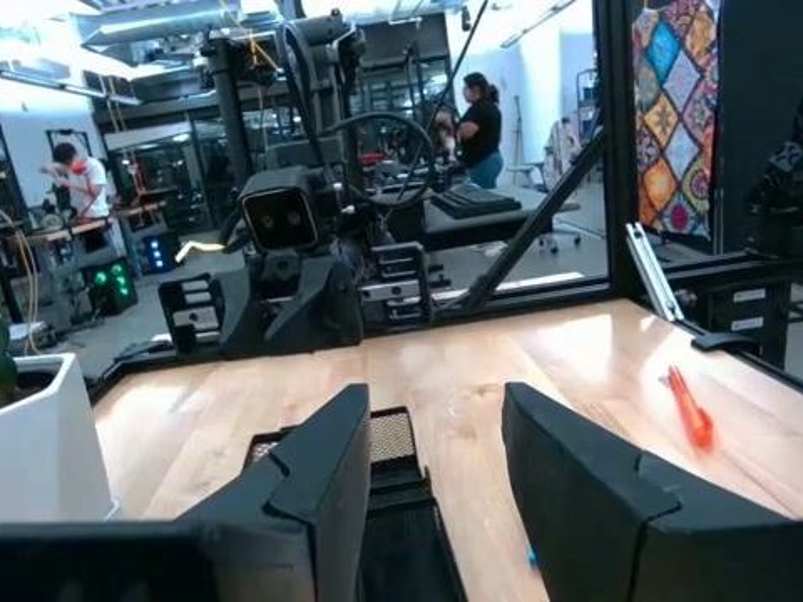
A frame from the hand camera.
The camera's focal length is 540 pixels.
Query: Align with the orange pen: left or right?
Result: Right.
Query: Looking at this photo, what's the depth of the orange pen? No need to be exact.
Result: Around 437 millimeters.
